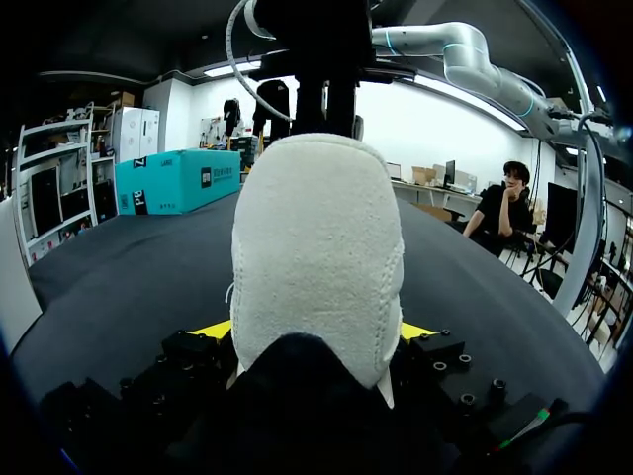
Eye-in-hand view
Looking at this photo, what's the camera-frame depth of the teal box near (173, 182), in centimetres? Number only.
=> 39.5
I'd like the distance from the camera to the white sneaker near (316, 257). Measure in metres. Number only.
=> 0.060
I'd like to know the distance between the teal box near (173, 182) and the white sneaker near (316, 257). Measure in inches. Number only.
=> 19.4
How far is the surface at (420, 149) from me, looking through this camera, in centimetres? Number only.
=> 284.4
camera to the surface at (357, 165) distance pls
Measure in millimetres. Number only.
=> 64
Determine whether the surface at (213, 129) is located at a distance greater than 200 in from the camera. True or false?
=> false
